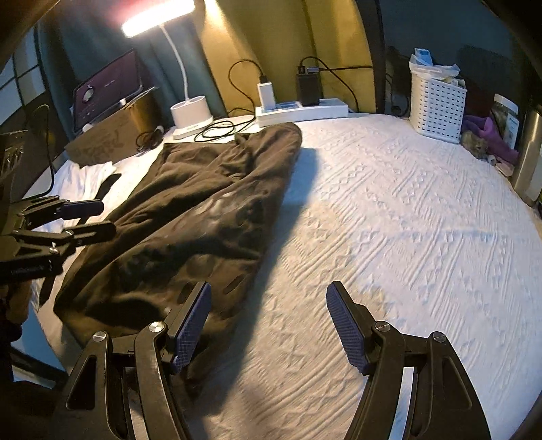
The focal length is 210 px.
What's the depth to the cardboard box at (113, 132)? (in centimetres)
36.4 cm

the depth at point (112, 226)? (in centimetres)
14.9 cm

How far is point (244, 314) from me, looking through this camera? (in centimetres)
14.9 cm

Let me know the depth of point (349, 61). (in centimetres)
28.1 cm

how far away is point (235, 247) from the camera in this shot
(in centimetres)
16.2 cm

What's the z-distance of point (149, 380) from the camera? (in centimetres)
4.4 cm

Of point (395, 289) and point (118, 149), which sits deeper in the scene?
Point (118, 149)

